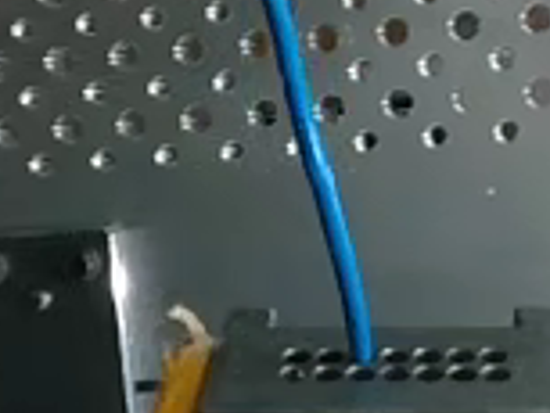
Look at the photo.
What's the camera depth reading for point (181,249)? -> Maybe 12.9 inches.
What's the spatial distance between point (375,59) and point (300,213)? -> Close to 2.0 inches.
How far is point (454,289) from me, looking through this camera? -> Approximately 12.1 inches.
Could you estimate how far point (242,149) is from the camera? -> Estimated at 12.5 inches.
I want to know how far point (300,213) is from the camera. -> About 12.4 inches from the camera.
In this picture, how far from the camera is point (231,213)? -> 12.6 inches.
